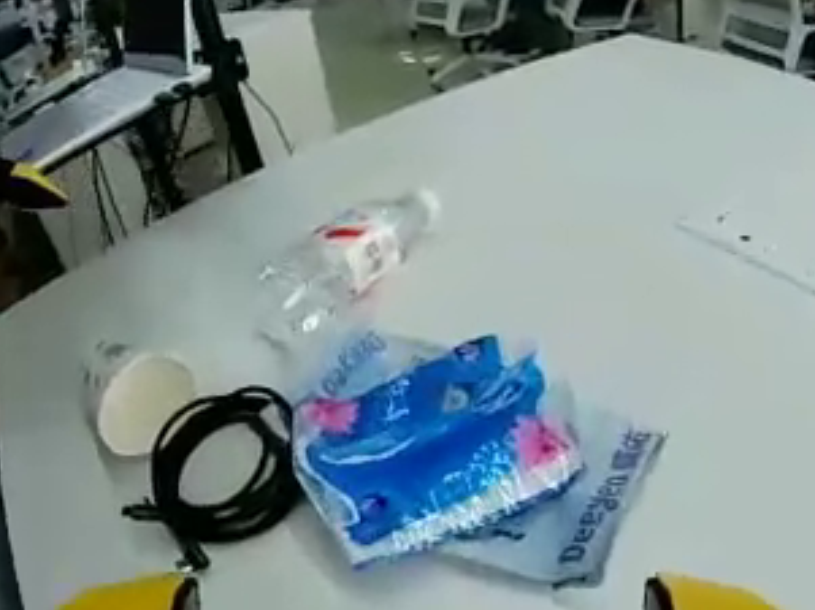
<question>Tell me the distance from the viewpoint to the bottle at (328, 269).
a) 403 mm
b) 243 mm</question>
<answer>a) 403 mm</answer>
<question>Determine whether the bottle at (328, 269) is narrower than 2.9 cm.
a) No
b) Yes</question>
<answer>a) No</answer>
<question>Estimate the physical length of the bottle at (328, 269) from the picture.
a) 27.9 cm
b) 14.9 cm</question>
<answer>b) 14.9 cm</answer>
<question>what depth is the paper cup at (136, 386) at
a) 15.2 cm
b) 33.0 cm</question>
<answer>b) 33.0 cm</answer>
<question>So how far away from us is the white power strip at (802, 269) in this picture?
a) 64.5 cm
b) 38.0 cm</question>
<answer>b) 38.0 cm</answer>
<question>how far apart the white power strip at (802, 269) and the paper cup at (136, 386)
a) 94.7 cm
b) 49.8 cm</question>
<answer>b) 49.8 cm</answer>
